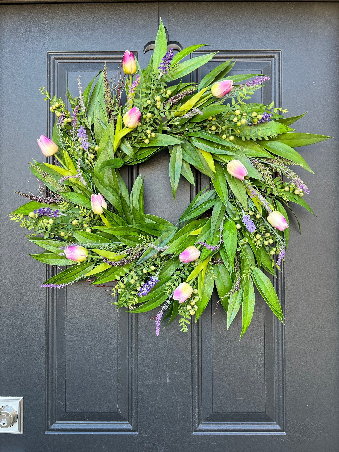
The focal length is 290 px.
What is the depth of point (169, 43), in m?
0.930
